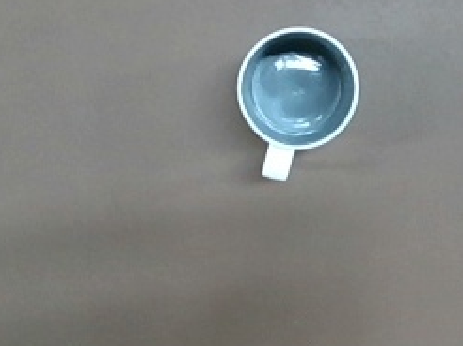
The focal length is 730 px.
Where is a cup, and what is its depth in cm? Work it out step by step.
Position in the image: (296, 87)
Edges: (252, 127), (344, 49)
Apparent span = √((344 − 252)² + (127 − 49)²) = 121 px
Real span ≈ 8.3 cm
Depth = focal length × real span ÷ apparent span = 730 × 8.3 ÷ 121 = 50.1 cm
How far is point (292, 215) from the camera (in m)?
0.594
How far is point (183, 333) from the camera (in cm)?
59.9
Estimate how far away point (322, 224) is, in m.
0.595
